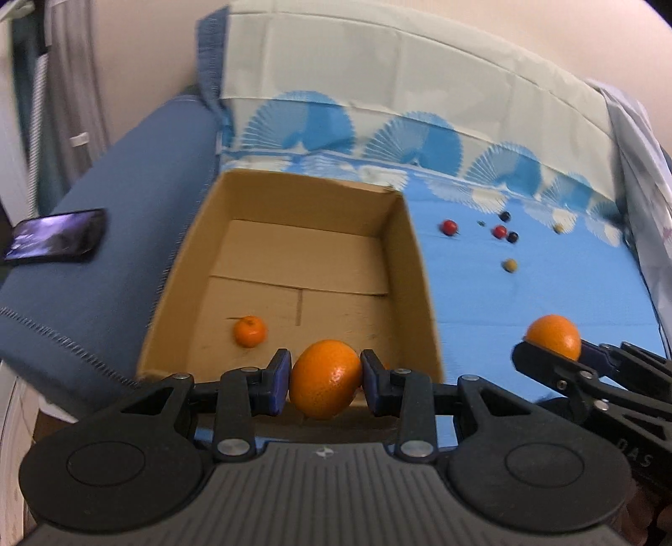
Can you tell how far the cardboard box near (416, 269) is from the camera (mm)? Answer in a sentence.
In camera coordinates, the cardboard box near (416, 269) has a depth of 380 mm.
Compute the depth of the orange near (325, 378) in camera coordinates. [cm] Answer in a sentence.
The distance between the lens and the orange near (325, 378) is 12.7 cm.
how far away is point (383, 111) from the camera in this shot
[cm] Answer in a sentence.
The camera sees point (383, 111) at a depth of 65.4 cm.
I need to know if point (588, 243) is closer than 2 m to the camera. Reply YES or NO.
YES
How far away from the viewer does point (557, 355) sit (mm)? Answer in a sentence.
The estimated depth of point (557, 355) from the camera is 129 mm.
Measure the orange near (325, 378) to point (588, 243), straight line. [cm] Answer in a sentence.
distance from the orange near (325, 378) to point (588, 243) is roughly 98.8 cm
